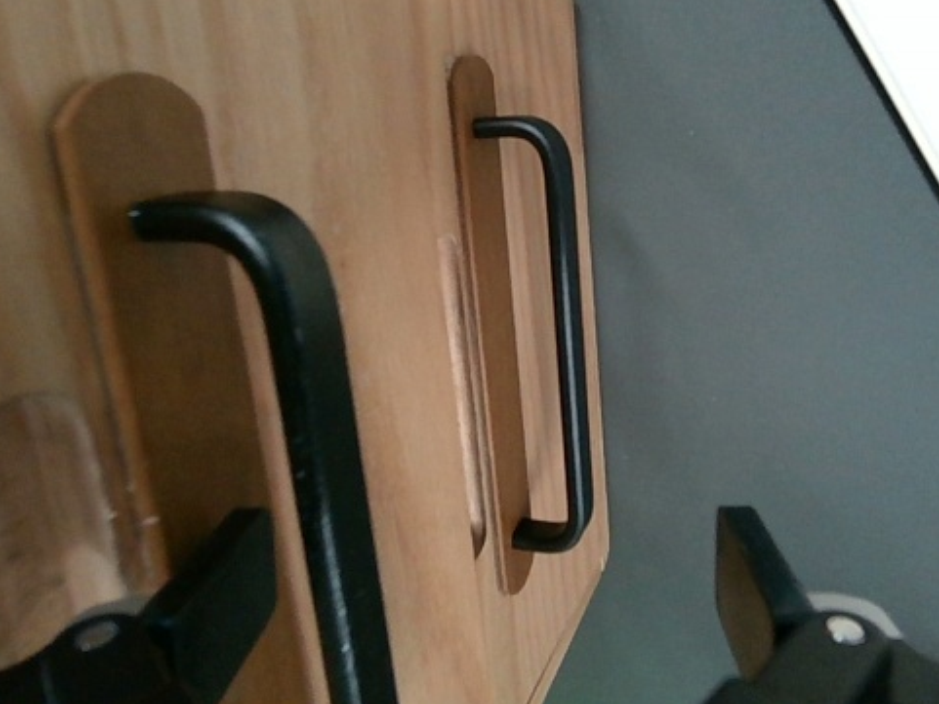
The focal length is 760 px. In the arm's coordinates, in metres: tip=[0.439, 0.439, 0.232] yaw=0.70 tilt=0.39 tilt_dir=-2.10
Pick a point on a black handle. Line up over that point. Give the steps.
Black handle: pixel (535, 535)
Spot straight below the gripper: (696, 247)
Gap right in the image ~ -0.038 m
Gap up in the image ~ -0.090 m
Image right, in the arm's axes = (cos(yaw), sin(yaw)) = (cos(0.70), sin(0.70)) = (0.765, 0.644)
Image up, in the arm's axes = (-sin(yaw), cos(yaw)) = (-0.644, 0.765)
Move = gap right * image right + gap up * image up = -0.038 * (0.765, 0.644) + (-0.090) * (-0.644, 0.765) = (0.029, -0.093) m
Target = tip + move = (0.439, 0.439) + (0.029, -0.093) = (0.468, 0.346) m
Distance to move = sqrt(0.029**2 + (-0.093)**2) = 0.097 m
Lined up before moving (within 0.02 m)? 0.097 >= 0.02, so no
